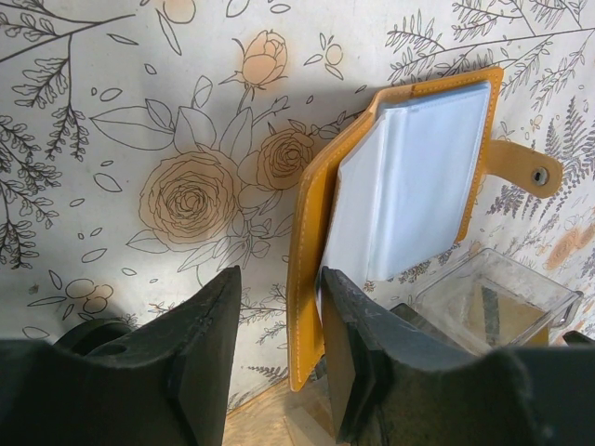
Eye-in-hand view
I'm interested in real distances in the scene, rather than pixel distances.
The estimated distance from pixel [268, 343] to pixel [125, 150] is 12.8 centimeters.
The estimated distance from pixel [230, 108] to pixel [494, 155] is 15.6 centimeters.
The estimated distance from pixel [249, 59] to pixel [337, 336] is 9.5 centimeters.
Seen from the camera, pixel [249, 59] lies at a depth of 13.6 centimeters.
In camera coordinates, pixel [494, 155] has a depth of 22.3 centimeters.
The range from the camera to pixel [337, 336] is 10.3 centimeters.
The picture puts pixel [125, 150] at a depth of 12.8 centimeters.
